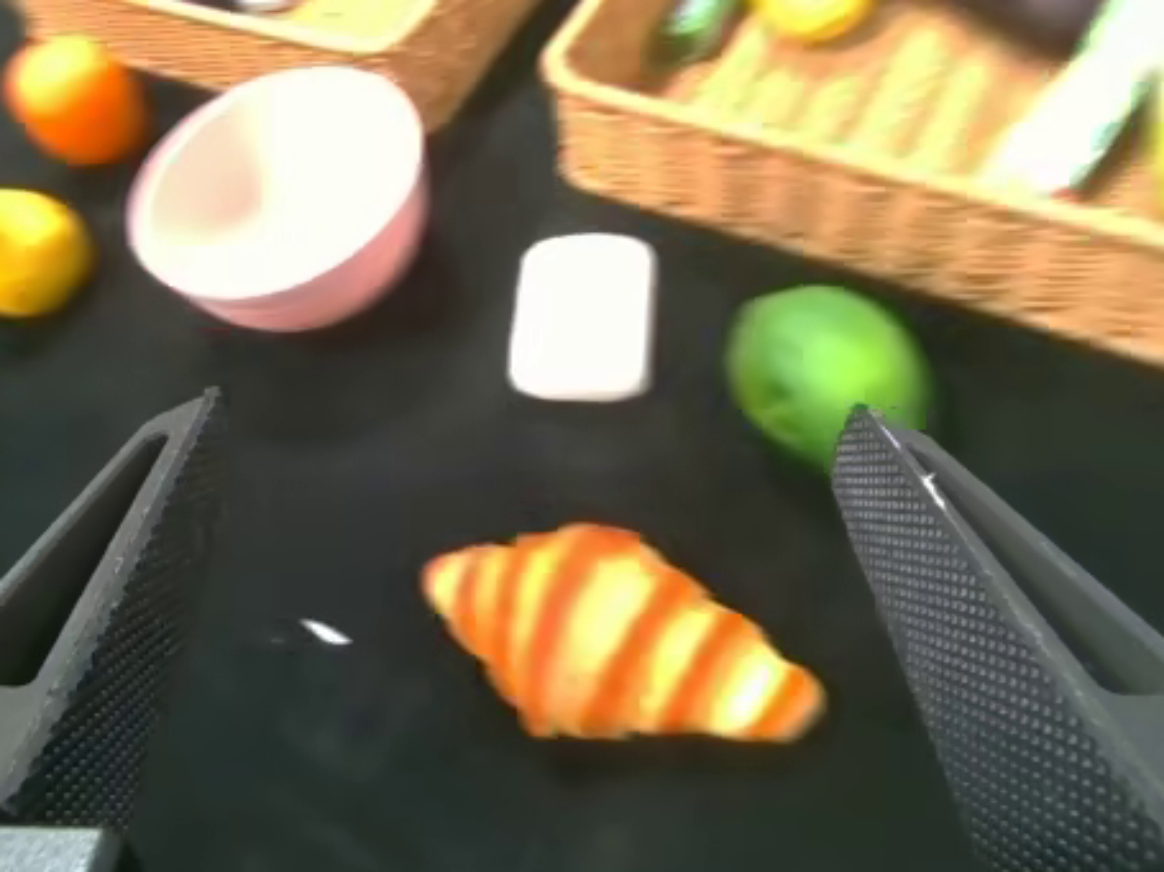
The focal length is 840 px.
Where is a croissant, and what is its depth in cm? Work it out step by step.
Pixel: (617, 635)
Endpoints: (621, 738), (624, 531)
Apparent size = sqrt((624 - 621)**2 + (738 - 531)**2) = 207 px
Actual size ~ 7.9 cm
Depth = focal length * actual size / apparent size = 840 * 7.9 / 207 = 32.1 cm
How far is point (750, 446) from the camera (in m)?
0.365
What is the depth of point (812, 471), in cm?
35.4
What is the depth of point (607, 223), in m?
0.437
